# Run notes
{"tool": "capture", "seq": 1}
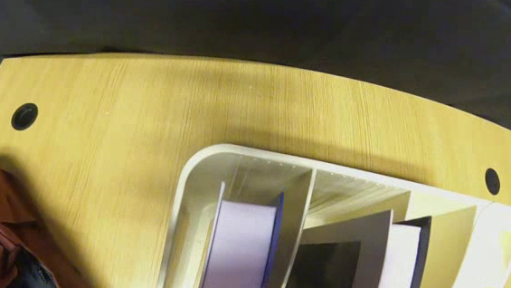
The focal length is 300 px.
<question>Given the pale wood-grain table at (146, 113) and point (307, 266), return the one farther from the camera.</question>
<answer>pale wood-grain table at (146, 113)</answer>
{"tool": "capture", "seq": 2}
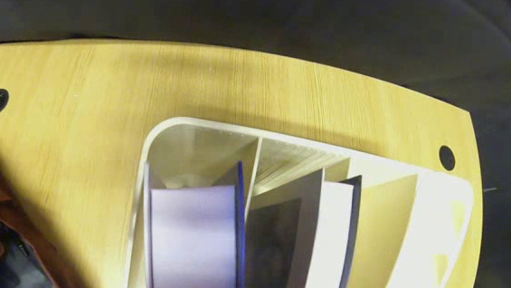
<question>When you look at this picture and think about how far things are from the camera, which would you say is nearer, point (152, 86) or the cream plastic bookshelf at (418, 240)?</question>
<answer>cream plastic bookshelf at (418, 240)</answer>
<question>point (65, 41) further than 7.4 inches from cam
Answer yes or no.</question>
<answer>Yes.</answer>
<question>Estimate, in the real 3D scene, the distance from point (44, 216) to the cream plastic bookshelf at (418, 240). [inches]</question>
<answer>19.3</answer>
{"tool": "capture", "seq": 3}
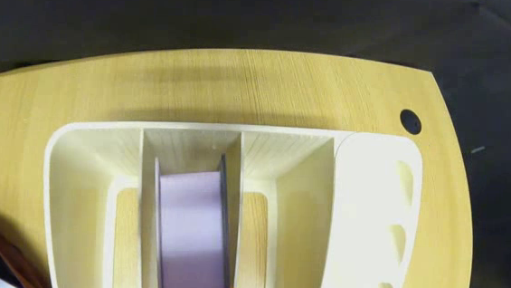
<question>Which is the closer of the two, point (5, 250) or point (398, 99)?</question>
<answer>point (5, 250)</answer>
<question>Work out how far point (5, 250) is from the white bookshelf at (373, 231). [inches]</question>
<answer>19.1</answer>
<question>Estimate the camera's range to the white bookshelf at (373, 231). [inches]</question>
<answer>10.6</answer>
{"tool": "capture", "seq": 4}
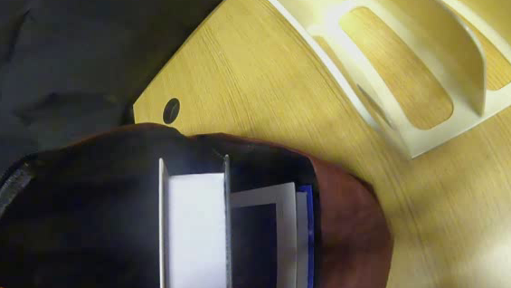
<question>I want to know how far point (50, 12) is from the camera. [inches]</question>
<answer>13.3</answer>
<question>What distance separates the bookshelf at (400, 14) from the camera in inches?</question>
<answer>10.8</answer>
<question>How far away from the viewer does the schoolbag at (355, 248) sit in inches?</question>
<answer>9.2</answer>
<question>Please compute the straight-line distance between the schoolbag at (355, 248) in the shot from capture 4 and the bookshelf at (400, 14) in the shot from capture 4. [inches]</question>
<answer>11.3</answer>
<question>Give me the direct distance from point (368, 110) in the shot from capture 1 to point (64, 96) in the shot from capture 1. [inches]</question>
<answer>19.9</answer>
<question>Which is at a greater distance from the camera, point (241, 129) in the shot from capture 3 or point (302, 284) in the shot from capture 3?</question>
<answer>point (302, 284) in the shot from capture 3</answer>
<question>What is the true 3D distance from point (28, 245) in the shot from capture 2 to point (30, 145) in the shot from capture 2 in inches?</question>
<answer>7.6</answer>
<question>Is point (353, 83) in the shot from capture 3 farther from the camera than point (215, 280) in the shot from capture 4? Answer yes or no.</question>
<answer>Yes.</answer>
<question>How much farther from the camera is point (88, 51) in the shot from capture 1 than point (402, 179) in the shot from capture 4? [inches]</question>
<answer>6.0</answer>
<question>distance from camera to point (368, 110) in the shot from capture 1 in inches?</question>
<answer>18.0</answer>
